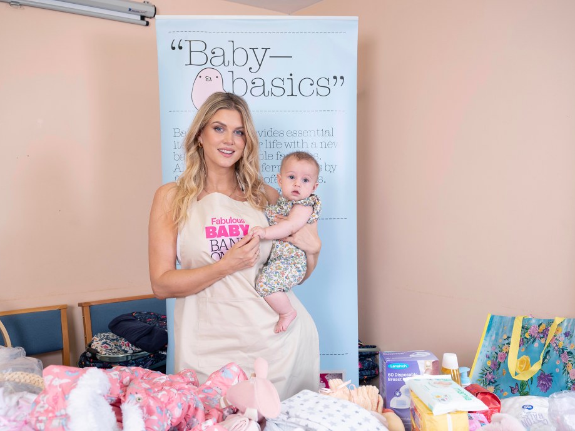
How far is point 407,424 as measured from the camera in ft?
3.94

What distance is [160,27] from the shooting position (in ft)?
8.36

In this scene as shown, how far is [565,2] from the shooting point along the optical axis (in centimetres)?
220

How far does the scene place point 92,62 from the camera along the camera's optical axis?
325cm

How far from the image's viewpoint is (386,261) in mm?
3191

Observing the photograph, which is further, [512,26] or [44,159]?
[44,159]

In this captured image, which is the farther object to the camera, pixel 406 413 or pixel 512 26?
pixel 512 26

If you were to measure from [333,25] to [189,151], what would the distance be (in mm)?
1194

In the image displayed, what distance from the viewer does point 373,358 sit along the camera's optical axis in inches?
125

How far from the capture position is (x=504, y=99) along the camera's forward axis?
2.44m

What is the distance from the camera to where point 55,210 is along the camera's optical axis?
10.4ft

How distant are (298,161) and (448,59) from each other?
1.37m

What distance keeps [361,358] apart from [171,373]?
1403mm

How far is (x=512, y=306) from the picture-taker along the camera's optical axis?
2.42 metres

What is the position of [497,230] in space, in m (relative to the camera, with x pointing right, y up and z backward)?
(1.05, -0.07, -2.49)

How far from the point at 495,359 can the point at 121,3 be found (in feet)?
9.66

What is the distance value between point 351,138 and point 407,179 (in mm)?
590

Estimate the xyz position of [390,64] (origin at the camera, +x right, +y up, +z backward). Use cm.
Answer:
(64, 94, -311)

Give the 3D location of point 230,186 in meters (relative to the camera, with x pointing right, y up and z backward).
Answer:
(-0.22, 0.12, -1.96)

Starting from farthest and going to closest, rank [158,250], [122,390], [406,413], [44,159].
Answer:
[44,159]
[158,250]
[406,413]
[122,390]

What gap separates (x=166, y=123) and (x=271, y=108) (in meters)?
0.55

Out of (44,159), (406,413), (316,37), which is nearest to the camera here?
(406,413)

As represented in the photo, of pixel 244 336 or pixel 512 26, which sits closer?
pixel 244 336
